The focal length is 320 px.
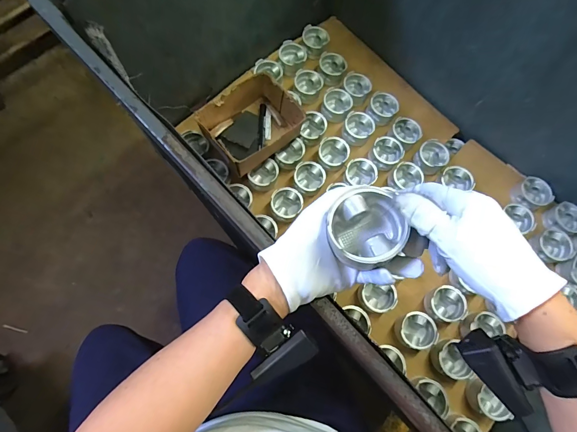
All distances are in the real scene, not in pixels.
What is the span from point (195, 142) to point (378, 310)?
0.613 m

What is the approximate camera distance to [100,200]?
1102 mm

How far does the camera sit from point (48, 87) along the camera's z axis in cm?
118.1

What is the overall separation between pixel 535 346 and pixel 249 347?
24.1cm

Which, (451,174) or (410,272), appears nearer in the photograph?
(410,272)

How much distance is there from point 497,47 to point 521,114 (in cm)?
16.9

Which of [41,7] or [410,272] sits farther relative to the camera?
[41,7]

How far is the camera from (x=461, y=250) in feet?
0.870

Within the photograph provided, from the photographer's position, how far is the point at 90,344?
58.7 centimetres

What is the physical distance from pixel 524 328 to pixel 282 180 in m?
0.646

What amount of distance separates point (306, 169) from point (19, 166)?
3.460 ft

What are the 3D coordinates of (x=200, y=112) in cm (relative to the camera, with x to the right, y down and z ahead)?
(-20.4, -24.1, 73.9)

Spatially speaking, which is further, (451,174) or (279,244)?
(451,174)

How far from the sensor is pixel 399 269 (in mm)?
327

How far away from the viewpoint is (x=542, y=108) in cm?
71.9

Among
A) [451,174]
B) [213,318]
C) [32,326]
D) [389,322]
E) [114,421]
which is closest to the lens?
[114,421]

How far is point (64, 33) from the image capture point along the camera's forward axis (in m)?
0.451

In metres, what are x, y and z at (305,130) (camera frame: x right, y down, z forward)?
(0.046, -0.227, 0.844)

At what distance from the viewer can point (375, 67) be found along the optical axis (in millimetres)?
944

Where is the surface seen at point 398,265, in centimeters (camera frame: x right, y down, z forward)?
(11.4, 5.1, 33.0)

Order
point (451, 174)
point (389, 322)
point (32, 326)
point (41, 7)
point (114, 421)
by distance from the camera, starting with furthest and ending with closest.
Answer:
1. point (32, 326)
2. point (451, 174)
3. point (389, 322)
4. point (41, 7)
5. point (114, 421)

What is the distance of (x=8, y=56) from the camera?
1.196 metres

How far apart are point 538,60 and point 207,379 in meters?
0.848
